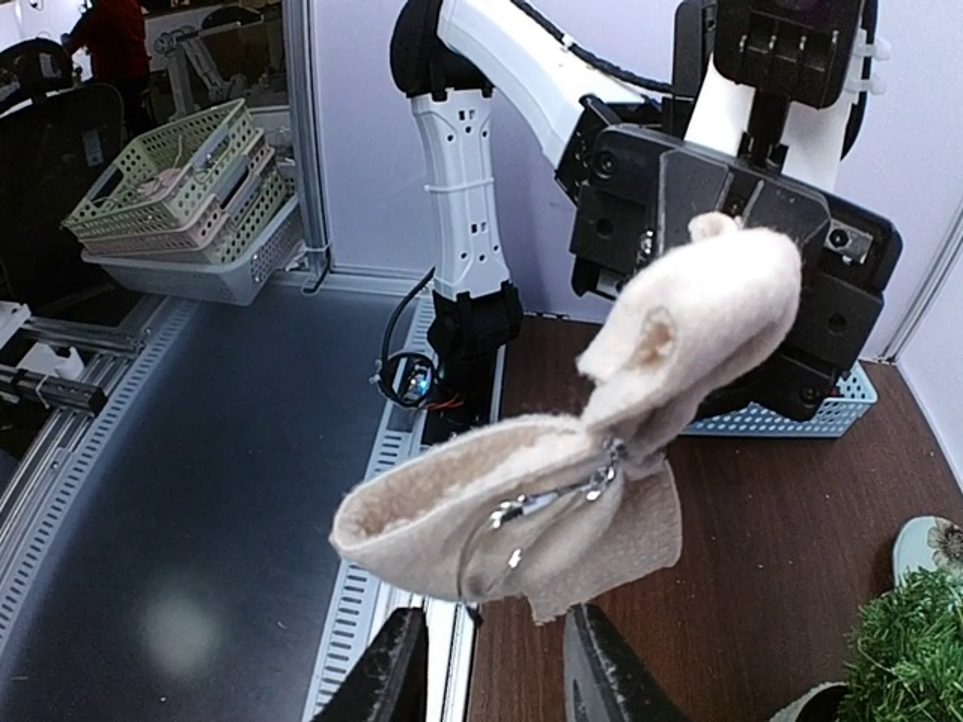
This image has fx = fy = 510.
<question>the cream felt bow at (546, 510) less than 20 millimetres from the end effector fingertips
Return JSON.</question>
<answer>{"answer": false}</answer>
